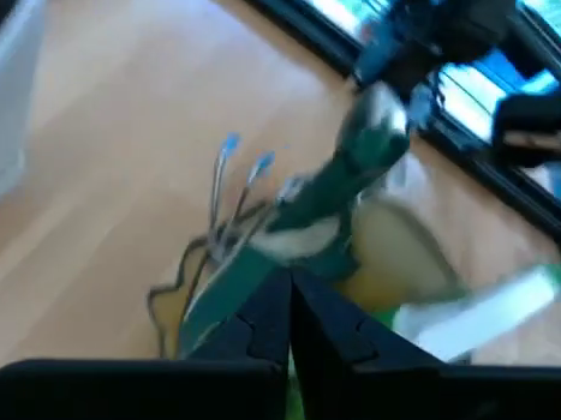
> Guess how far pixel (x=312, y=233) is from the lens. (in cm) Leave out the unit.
20
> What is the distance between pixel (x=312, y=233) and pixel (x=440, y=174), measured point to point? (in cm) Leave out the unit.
40
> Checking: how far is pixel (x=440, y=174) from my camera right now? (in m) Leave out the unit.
0.55
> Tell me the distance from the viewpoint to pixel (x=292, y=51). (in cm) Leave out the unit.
51
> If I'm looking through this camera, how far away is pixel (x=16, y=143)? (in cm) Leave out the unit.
23
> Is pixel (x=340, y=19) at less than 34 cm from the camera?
No
